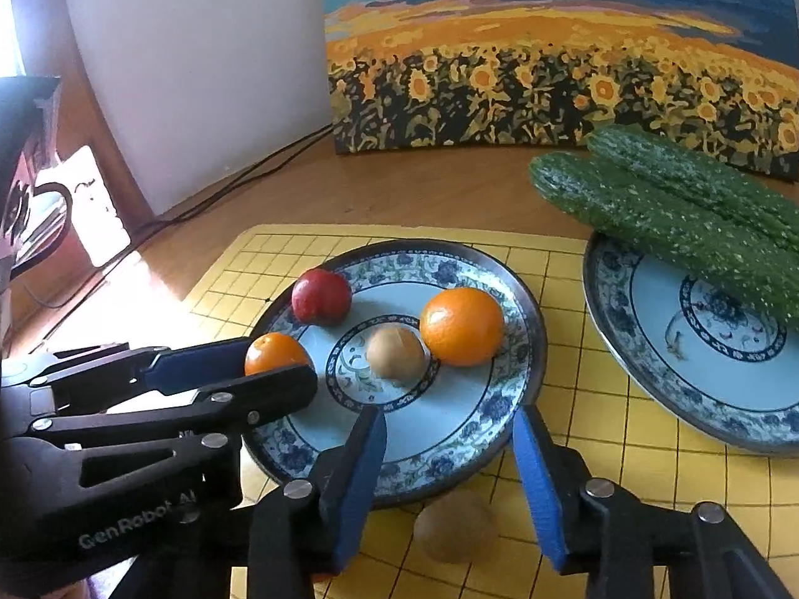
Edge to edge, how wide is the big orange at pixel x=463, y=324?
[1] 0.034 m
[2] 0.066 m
1
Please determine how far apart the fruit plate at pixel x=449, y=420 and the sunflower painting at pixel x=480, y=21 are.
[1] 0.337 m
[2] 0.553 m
1
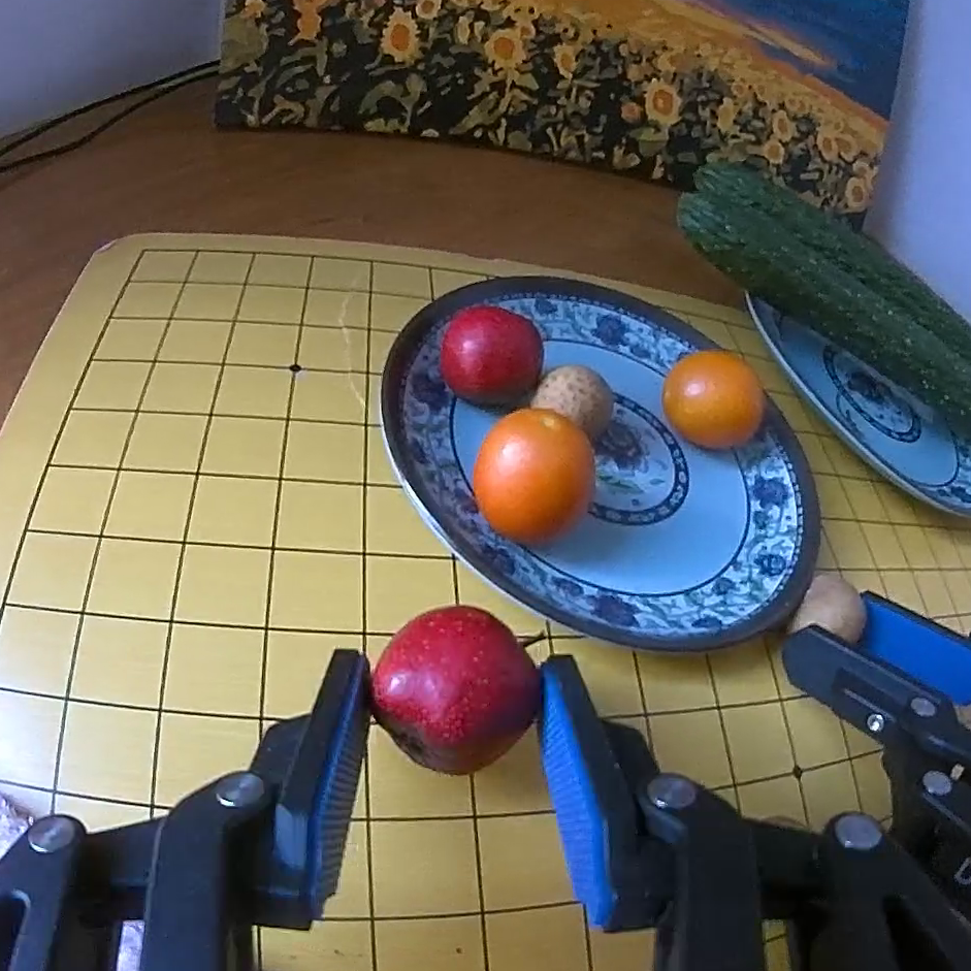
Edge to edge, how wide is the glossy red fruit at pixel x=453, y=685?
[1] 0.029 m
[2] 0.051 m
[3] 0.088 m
1
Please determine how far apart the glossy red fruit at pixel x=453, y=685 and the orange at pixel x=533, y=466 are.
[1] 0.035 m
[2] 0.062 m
2
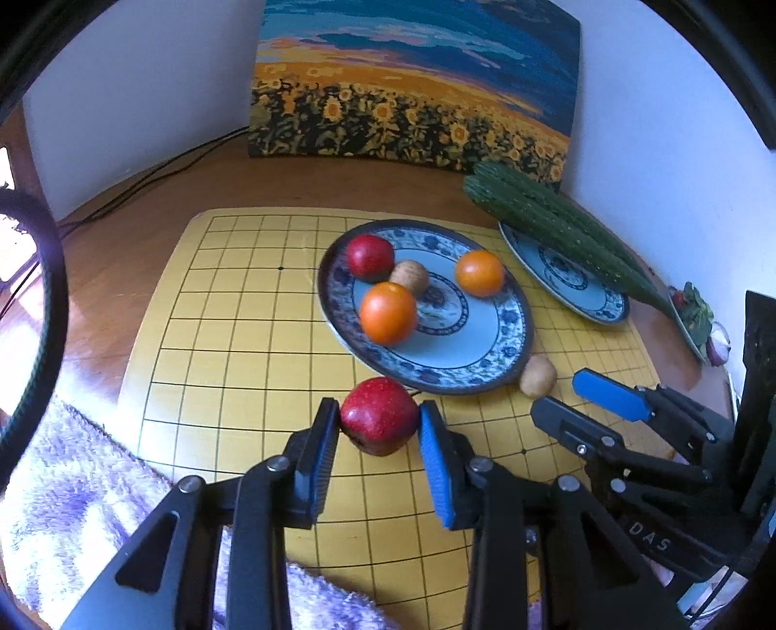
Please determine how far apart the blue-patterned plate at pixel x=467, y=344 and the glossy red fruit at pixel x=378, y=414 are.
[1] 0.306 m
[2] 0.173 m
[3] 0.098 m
3
